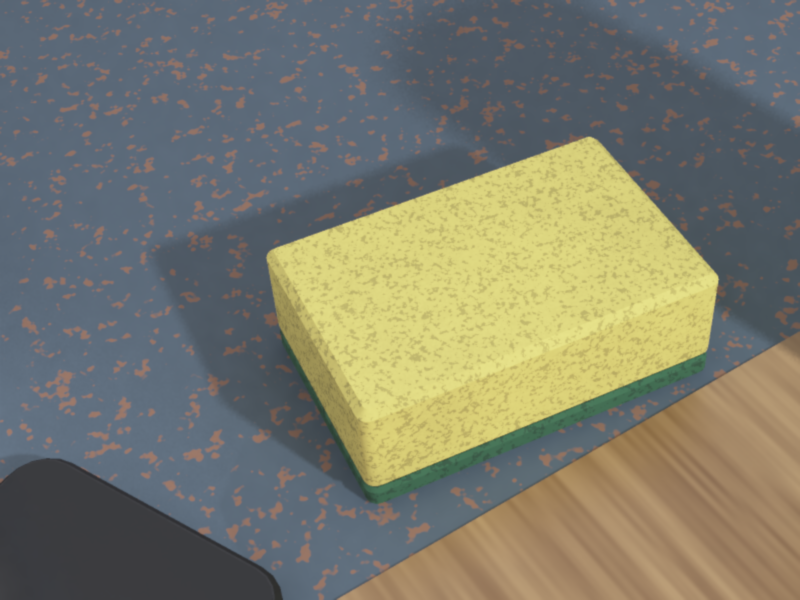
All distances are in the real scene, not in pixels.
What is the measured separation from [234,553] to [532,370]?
78 mm

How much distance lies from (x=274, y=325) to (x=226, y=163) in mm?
68

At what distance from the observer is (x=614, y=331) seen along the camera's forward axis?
31.8 cm

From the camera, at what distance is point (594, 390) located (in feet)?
1.083

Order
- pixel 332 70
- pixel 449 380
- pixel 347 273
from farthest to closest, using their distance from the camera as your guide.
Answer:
pixel 332 70, pixel 347 273, pixel 449 380

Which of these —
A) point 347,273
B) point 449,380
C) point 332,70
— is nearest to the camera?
point 449,380

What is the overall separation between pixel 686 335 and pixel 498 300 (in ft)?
0.156

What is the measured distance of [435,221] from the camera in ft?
1.115

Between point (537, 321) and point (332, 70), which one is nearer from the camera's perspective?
point (537, 321)

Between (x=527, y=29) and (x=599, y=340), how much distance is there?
161 millimetres

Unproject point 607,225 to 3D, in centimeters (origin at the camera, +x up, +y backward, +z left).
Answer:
(1.8, -33.5, -5.0)

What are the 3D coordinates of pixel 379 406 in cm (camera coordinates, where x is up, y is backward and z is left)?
(-2.3, -30.2, 0.4)

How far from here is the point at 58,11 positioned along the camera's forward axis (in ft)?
1.541

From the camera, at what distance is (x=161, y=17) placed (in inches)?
18.26

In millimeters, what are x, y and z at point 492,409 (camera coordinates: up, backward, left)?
(-25, -318, -21)

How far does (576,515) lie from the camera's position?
31.9 cm

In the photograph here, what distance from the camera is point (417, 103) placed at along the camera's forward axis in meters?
0.425

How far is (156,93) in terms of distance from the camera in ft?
1.430

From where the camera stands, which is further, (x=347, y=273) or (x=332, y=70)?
(x=332, y=70)

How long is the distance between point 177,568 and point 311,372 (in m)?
0.057

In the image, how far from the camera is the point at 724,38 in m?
0.438

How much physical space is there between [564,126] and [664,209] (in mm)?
45
